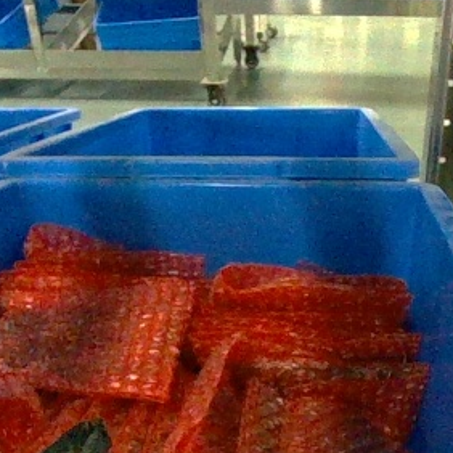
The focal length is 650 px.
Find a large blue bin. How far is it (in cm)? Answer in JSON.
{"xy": [344, 142], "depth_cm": 95.3}
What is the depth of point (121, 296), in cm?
44.0
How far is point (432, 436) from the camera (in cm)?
38.5
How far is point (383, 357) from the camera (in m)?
0.42
